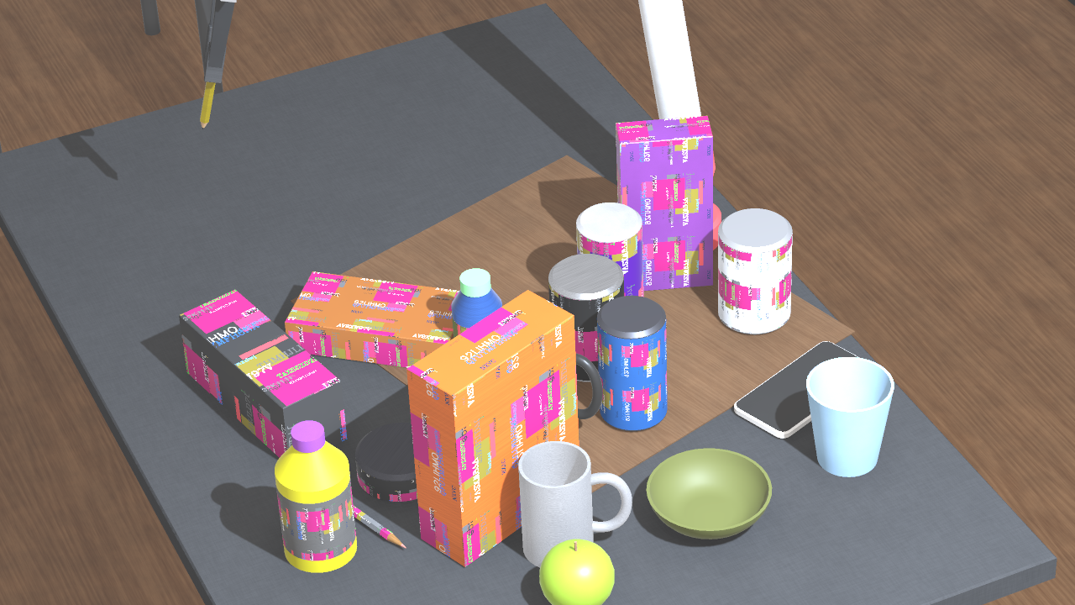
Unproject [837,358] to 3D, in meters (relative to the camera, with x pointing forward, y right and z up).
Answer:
(2.666, 0.285, -0.053)

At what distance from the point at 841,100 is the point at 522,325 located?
7.553ft

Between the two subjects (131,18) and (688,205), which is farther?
(131,18)

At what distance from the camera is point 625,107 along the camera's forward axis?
3188mm

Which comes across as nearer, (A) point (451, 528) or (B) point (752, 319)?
(A) point (451, 528)

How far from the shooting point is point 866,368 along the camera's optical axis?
2.664 metres

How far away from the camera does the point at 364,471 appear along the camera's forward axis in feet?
8.705

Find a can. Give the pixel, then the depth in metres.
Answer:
(754, 270), 2.790 metres

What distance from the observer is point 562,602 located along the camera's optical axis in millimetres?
2502

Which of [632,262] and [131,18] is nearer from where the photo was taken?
[632,262]

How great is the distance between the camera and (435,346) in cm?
279.5

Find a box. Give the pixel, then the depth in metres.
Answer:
[669, 197], 2.839 metres

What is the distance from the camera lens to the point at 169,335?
2.882m

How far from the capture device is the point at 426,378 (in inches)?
97.67

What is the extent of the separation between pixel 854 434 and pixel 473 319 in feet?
1.304

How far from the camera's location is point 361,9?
5041 millimetres

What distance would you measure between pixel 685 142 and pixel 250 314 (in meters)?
0.465

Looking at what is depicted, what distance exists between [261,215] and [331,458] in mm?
570

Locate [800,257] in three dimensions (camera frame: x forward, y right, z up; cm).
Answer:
(439.8, 41.3, 7.0)
